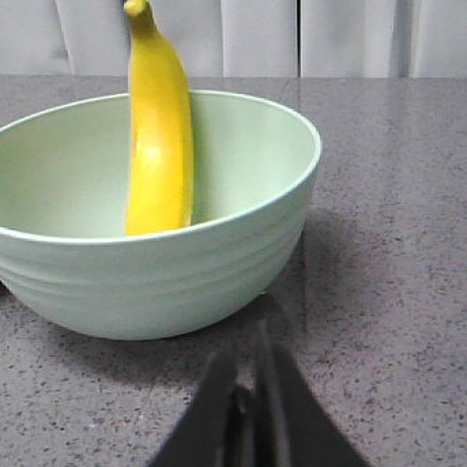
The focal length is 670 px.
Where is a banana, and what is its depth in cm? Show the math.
Location: (162, 140)
Edges: (132, 115), (190, 115)
Size in the image = 190 - 132 = 58 px
Actual size ≈ 3.6 cm
Depth = focal length · actual size / size in the image = 670 · 3.6 / 58 = 41.6 cm
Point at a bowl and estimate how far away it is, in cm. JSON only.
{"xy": [38, 191], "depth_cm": 42.0}
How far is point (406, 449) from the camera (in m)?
0.297
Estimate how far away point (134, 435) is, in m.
0.313
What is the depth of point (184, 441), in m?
0.083
